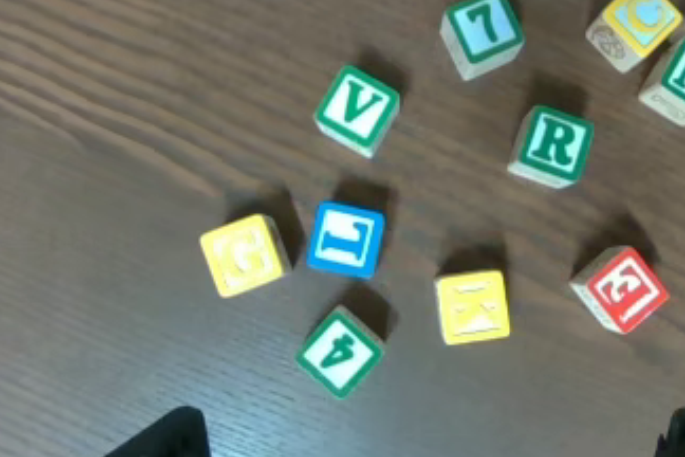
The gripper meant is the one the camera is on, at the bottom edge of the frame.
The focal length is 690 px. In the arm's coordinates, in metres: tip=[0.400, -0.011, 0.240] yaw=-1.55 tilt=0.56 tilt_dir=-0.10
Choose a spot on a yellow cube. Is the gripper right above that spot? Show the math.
Yellow cube: at (474, 309)
Where the gripper would land: (389, 321)
Gap right in the picture ≈ 0.037 m
Gap up in the picture ≈ 0.007 m
Picture right, in the arm's axes = (cos(yaw), sin(yaw)) = (cos(-1.55), sin(-1.55)) = (0.021, -1.000)
Picture up, in the arm's axes = (-sin(yaw), cos(yaw)) = (1.000, 0.021)
Move = gap right × picture right + gap up × picture up = 0.037 × (0.021, -1.000) + 0.007 × (1.000, 0.021) = (0.008, -0.037) m
Target = tip + move = (0.400, -0.011) + (0.008, -0.037) = (0.408, -0.048) m
Distance to move = √(0.008² + (-0.037)²) = 0.038 m
Lined up (within 0.02 m)? 0.038 ≥ 0.02, so no
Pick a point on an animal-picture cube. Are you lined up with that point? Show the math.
Animal-picture cube: at (639, 22)
Where the gripper would land: (389, 321)
Gap right in the picture ≈ 0.116 m
Gap up in the picture ≈ 0.144 m
Picture right, in the arm's axes = (cos(yaw), sin(yaw)) = (cos(-1.55), sin(-1.55)) = (0.021, -1.000)
Picture up, in the arm's axes = (-sin(yaw), cos(yaw)) = (1.000, 0.021)
Move = gap right × picture right + gap up × picture up = 0.116 × (0.021, -1.000) + 0.144 × (1.000, 0.021) = (0.146, -0.113) m
Target = tip + move = (0.400, -0.011) + (0.146, -0.113) = (0.546, -0.124) m
Distance to move = √(0.146² + (-0.113)²) = 0.185 m
Lined up (within 0.02 m)? 0.185 ≥ 0.02, so no
